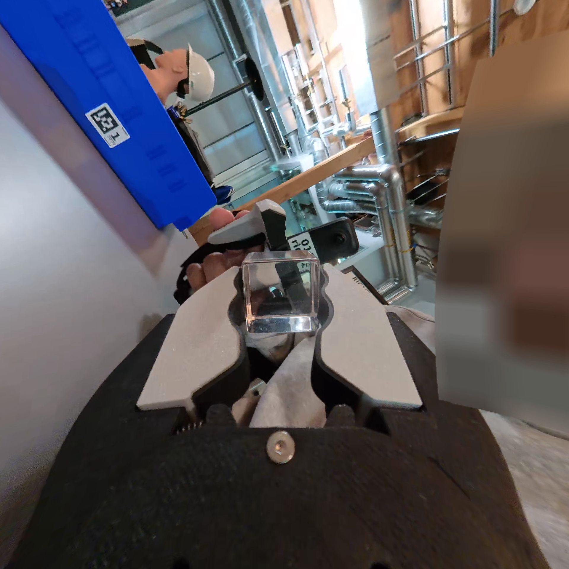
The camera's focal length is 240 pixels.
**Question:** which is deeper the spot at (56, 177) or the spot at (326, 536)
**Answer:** the spot at (56, 177)

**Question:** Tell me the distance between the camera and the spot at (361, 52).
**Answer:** ~2135 mm

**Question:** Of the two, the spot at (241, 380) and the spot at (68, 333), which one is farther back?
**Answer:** the spot at (68, 333)

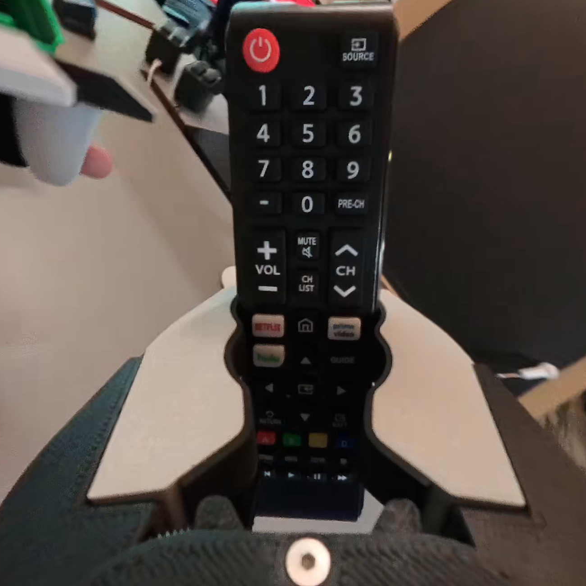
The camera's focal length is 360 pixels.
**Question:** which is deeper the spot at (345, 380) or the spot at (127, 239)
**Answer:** the spot at (127, 239)

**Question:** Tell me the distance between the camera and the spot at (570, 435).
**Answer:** ~2756 mm

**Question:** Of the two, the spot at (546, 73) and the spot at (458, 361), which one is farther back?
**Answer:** the spot at (546, 73)

